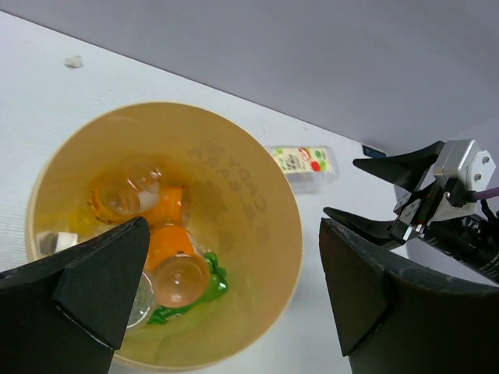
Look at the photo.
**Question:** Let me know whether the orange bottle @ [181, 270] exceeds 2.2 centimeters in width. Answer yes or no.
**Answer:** Yes

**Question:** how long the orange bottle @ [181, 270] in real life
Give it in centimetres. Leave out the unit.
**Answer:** 8.9

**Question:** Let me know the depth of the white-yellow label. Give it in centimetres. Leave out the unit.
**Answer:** 58.2

